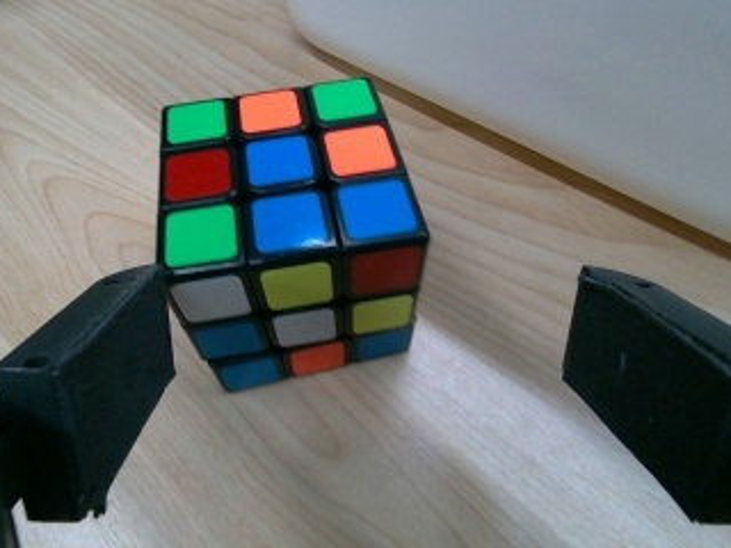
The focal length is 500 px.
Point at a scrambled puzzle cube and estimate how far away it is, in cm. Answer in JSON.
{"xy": [293, 236], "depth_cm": 10.1}
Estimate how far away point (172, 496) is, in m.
0.13
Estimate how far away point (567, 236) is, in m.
0.17
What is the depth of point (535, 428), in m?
0.13
